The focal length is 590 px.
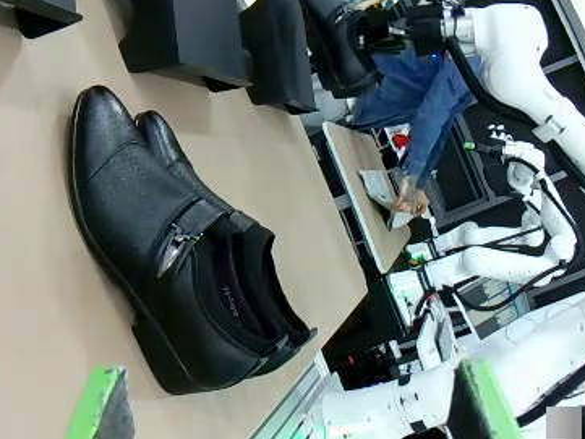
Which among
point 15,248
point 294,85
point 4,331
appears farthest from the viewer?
point 294,85

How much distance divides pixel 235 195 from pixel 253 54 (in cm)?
31.1

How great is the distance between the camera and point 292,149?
45.25 inches

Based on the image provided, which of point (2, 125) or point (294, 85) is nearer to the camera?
point (2, 125)

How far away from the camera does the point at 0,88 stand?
0.42m

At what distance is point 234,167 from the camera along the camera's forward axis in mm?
854

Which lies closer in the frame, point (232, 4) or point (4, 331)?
point (4, 331)

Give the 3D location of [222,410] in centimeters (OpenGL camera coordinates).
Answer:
(-6.9, -18.9, -55.9)

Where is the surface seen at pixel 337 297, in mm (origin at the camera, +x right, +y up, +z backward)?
(85, -146, -1092)

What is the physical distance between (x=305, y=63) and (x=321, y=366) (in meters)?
0.63

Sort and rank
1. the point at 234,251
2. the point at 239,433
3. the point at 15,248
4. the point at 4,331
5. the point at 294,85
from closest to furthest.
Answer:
the point at 4,331
the point at 15,248
the point at 234,251
the point at 239,433
the point at 294,85

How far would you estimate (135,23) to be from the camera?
61.1 cm

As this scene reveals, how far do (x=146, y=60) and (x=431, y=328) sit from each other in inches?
92.64

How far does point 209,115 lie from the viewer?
0.83m

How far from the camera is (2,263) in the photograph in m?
0.35

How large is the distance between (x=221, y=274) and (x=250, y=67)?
631 millimetres

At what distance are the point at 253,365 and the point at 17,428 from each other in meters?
0.20

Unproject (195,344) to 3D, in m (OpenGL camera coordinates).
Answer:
(-0.075, -0.096, -0.442)

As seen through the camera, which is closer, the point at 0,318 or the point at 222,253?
the point at 0,318

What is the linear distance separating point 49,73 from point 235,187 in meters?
0.38

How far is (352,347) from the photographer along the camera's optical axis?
224.0 cm

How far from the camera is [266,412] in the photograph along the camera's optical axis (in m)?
0.65

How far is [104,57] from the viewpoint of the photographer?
59.1cm
